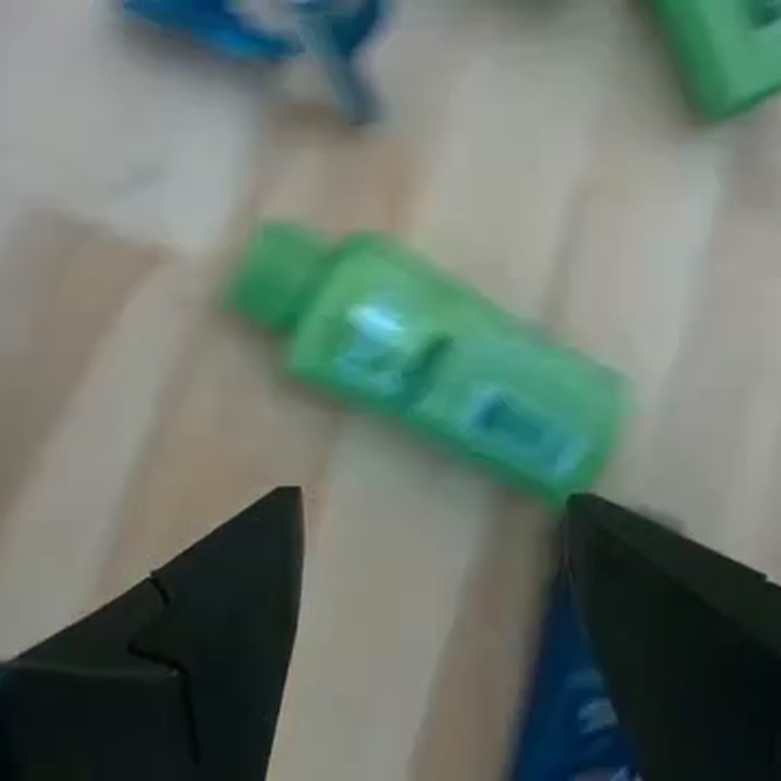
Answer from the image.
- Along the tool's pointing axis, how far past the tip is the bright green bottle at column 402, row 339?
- 56 millimeters
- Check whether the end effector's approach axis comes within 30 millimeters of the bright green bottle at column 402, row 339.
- Yes
